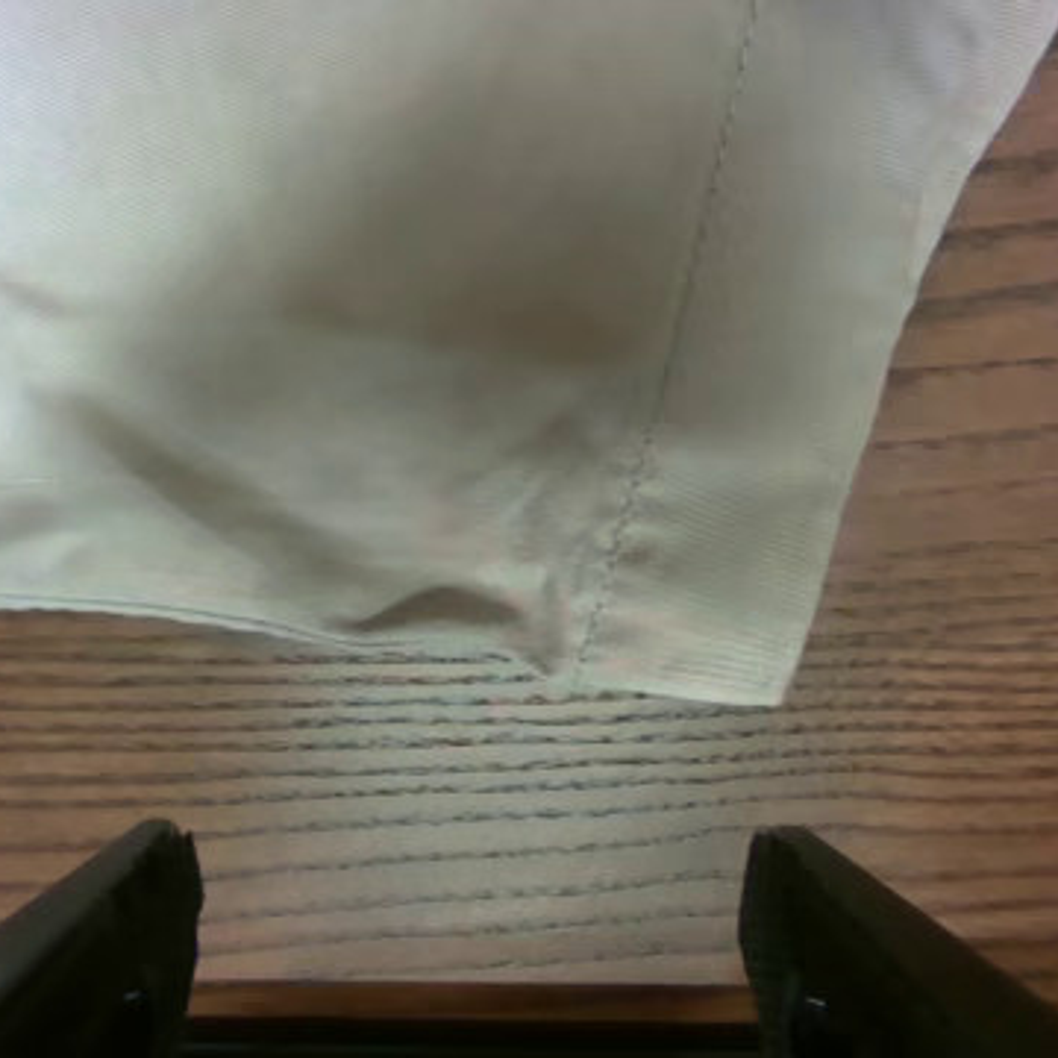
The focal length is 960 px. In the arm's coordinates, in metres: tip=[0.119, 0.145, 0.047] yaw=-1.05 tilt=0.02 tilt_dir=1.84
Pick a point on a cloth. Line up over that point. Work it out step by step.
Cloth: pixel (330, 321)
Going straight down, the gripper lands at: (475, 648)
Error right in the picture ~ -0.020 m
Error up in the picture ~ 0.043 m
Picture right, in the arm's axes = (cos(yaw), sin(yaw)) = (cos(-1.05), sin(-1.05)) = (0.498, -0.867)
Picture up, in the arm's axes = (-sin(yaw), cos(yaw)) = (0.867, 0.498)
Move = error right * picture right + error up * picture up = -0.020 * (0.498, -0.867) + 0.043 * (0.867, 0.498) = (0.027, 0.039) m
New position = tip + move = (0.119, 0.145) + (0.027, 0.039) = (0.146, 0.184) m
Length of the move = sqrt(0.027**2 + 0.039**2) = 0.047 m
Lined up before moving (within 0.02 m)? 0.047 >= 0.02, so no
